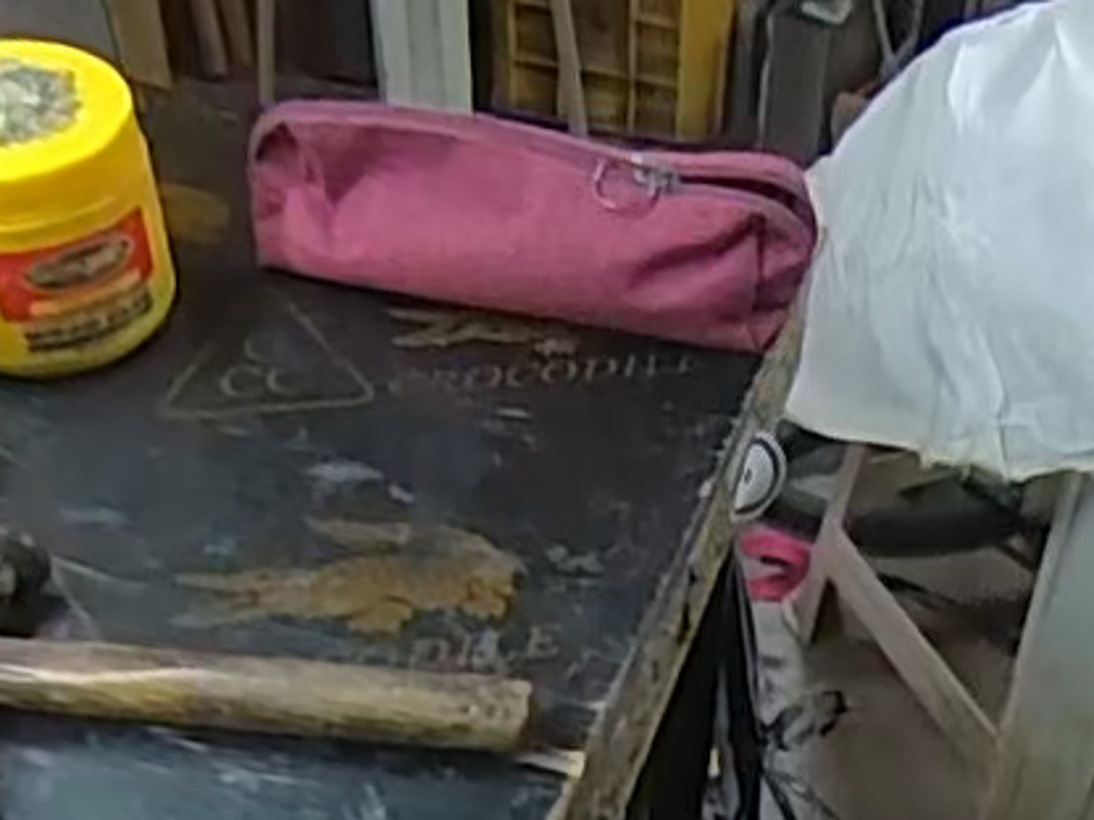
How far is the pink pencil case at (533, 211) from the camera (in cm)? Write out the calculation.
Endpoints: (247, 182), (811, 262)
Physical size ≈ 22.6 cm
Size in pixels = √((811 - 247)² + (262 - 182)²) = 570 px
Focal length ≈ 1560 px
Distance from the camera = focal length · physical size / size in pixels = 1560 · 22.6 / 570 = 61.9 cm
